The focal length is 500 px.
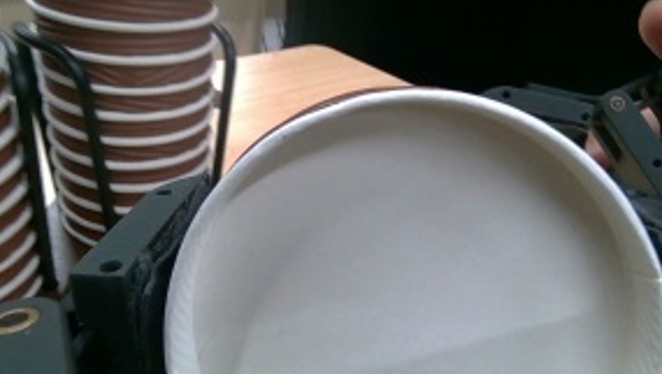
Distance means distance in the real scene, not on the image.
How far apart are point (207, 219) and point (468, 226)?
43 millimetres

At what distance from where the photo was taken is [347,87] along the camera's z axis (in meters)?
0.593

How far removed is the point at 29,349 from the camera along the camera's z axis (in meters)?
0.065

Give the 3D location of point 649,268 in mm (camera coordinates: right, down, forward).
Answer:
(49, 13, 76)

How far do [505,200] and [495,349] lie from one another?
25 millimetres

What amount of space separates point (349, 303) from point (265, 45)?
209.6 cm

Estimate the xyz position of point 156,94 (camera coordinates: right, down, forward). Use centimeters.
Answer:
(-8.4, -4.5, 24.4)

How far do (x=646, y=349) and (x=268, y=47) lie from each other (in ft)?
6.930

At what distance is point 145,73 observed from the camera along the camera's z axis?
0.776 feet

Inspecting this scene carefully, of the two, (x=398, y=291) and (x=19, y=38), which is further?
(x=19, y=38)

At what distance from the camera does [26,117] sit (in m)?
0.212

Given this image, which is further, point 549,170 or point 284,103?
point 284,103

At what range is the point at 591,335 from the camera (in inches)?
3.21

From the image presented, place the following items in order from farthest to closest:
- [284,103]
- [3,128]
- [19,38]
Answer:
1. [284,103]
2. [19,38]
3. [3,128]

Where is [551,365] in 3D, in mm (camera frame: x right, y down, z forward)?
(37, 30, 82)

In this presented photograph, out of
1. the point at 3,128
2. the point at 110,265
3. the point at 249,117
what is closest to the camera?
the point at 110,265

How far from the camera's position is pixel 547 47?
1026mm

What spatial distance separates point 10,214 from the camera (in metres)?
0.221

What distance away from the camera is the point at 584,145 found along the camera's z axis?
0.585 ft

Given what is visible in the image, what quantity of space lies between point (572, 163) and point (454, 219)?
0.066ft

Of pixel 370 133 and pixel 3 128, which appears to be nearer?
pixel 370 133

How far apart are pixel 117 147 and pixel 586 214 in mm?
226

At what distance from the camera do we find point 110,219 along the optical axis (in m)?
0.269
